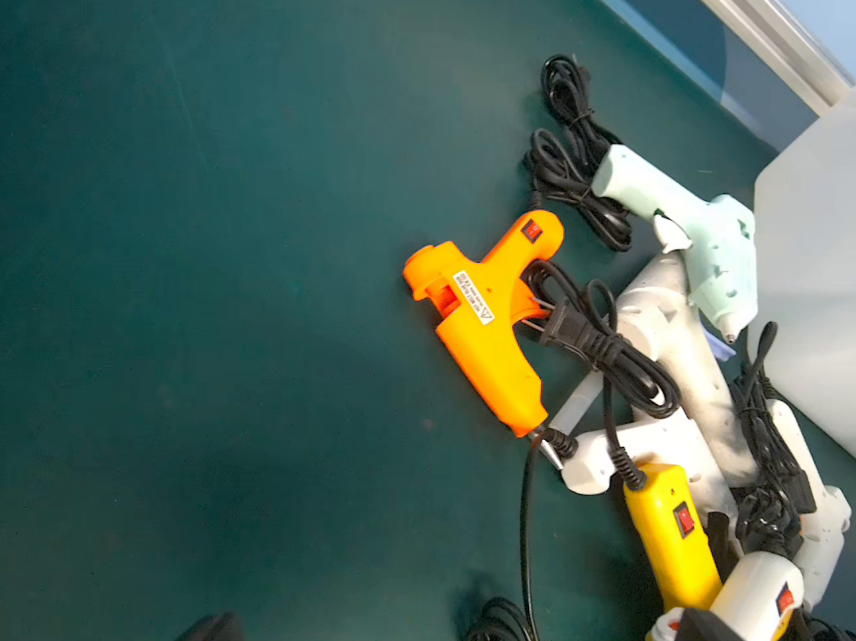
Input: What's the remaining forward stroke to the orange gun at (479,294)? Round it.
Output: Close to 14 cm.
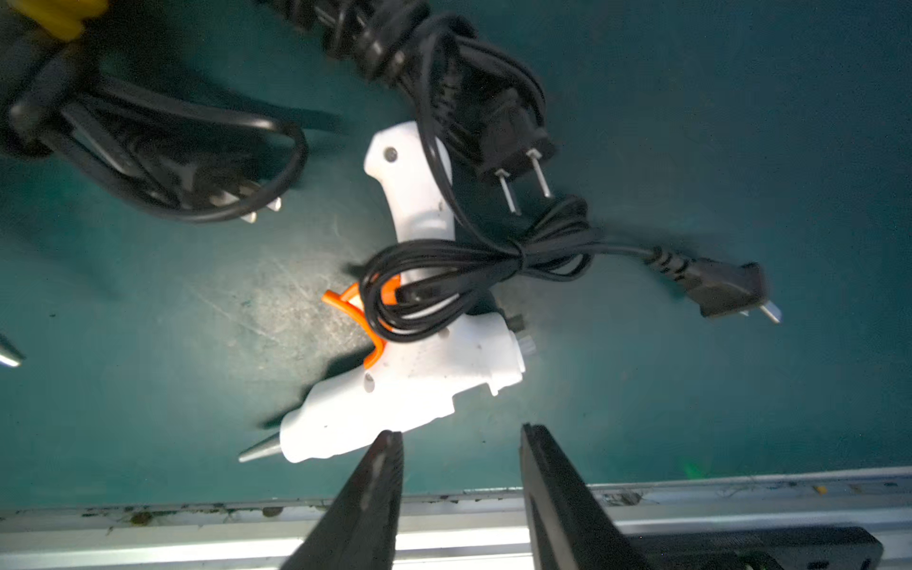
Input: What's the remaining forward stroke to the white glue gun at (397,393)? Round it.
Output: Close to 3 cm.
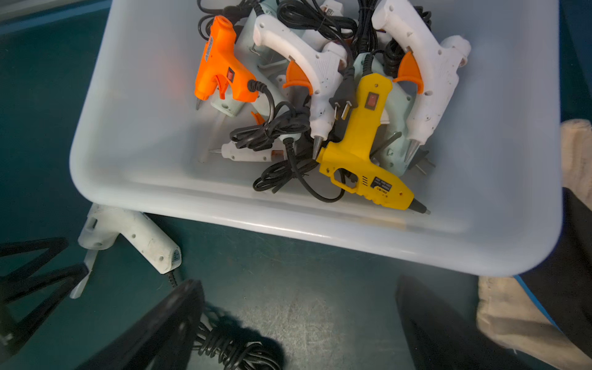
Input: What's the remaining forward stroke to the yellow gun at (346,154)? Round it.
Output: Close to 14 cm.
